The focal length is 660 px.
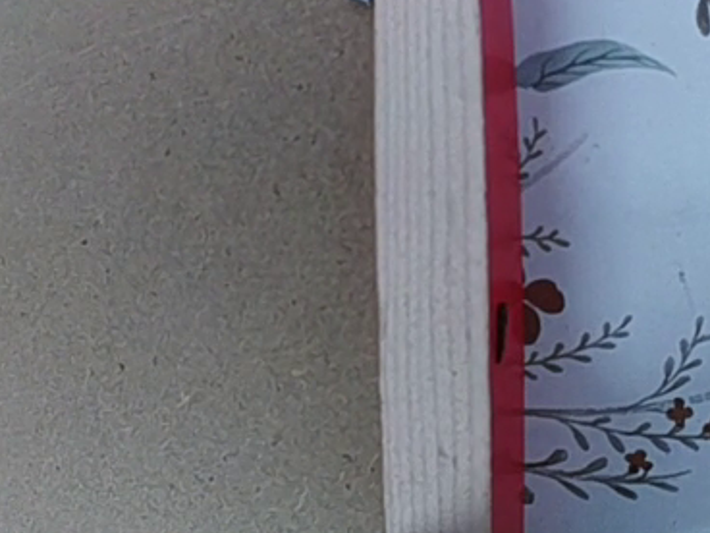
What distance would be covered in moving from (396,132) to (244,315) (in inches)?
1.95

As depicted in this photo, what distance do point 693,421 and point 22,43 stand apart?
182 mm

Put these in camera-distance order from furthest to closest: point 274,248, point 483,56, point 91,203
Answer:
point 91,203
point 274,248
point 483,56

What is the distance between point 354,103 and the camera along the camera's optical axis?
4.36 inches

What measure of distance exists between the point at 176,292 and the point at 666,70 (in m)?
0.099

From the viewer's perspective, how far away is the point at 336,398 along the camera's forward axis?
0.113 metres

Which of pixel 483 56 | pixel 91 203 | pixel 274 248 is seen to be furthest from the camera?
pixel 91 203

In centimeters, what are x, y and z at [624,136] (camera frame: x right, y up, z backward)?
(4.0, 2.0, -9.2)

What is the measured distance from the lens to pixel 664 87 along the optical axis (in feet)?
0.292

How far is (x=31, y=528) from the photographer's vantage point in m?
0.152

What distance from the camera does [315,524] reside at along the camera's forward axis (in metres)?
0.115

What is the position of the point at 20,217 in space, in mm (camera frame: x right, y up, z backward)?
(-88, 12, -157)

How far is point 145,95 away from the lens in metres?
0.134

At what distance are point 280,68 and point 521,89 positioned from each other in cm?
4.5

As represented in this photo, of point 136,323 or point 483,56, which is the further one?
point 136,323

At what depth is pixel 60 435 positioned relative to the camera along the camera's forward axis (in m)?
0.149

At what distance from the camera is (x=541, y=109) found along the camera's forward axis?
0.098m

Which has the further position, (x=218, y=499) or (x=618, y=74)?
(x=218, y=499)

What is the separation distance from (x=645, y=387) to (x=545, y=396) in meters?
0.016

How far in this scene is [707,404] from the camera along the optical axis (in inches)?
3.39

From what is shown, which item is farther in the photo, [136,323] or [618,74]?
[136,323]

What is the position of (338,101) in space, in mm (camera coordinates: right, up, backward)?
(-3, 29, -113)

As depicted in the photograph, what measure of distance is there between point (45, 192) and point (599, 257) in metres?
0.129
